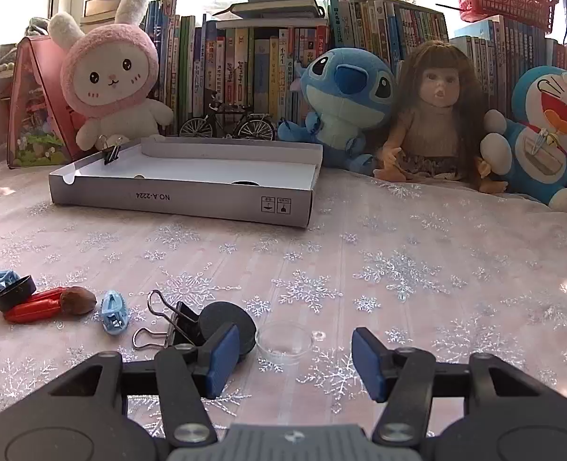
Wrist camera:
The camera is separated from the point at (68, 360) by 16 cm.
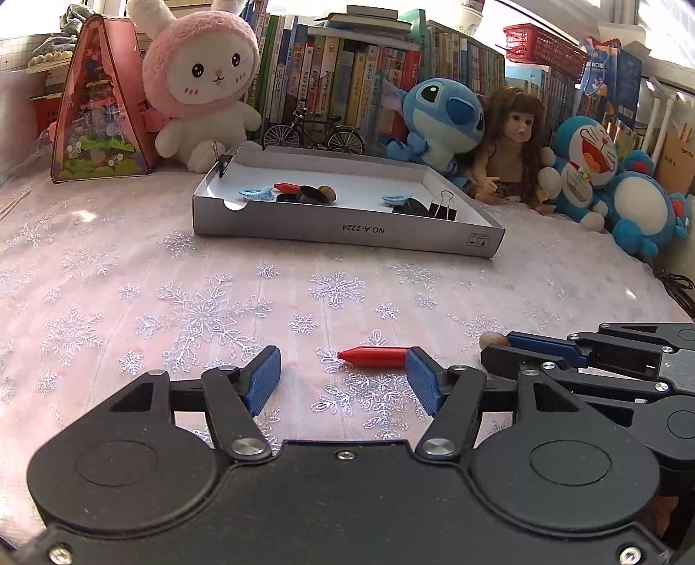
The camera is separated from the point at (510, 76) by 57 cm.
